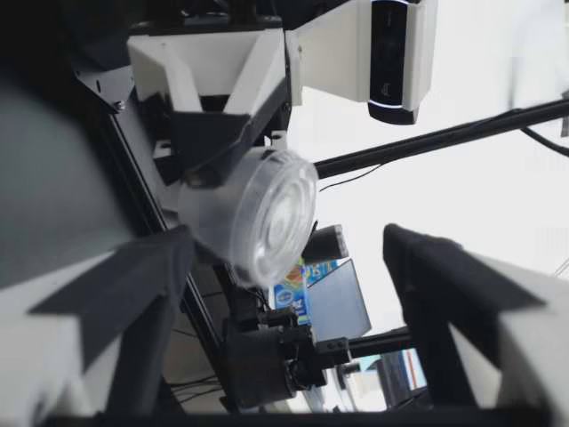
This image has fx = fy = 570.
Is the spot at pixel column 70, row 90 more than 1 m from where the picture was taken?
no
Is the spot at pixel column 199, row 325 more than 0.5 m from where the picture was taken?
yes
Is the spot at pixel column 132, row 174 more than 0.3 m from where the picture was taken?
yes
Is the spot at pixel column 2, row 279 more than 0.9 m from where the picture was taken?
no
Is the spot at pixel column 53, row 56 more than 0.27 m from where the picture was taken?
yes
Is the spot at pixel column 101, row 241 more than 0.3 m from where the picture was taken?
yes
